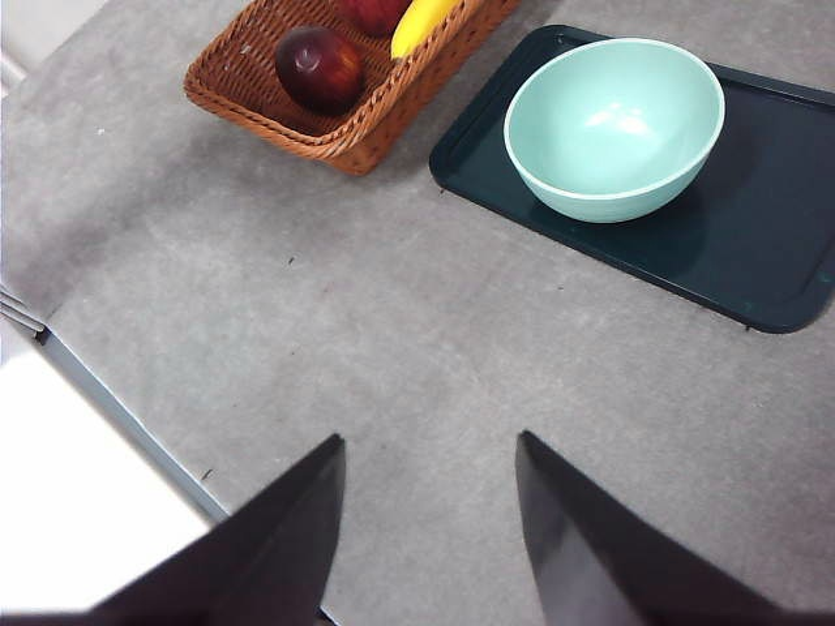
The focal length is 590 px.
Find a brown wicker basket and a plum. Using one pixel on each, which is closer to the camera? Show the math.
Brown wicker basket: pixel (262, 98), depth ≈ 51.4 cm
Plum: pixel (320, 68), depth ≈ 43.6 cm
Depths: 43.6 < 51.4
Answer: plum
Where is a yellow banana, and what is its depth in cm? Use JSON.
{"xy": [424, 20], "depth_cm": 43.3}
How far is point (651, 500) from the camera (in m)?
0.294
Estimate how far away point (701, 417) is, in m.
0.305
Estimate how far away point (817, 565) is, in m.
0.262
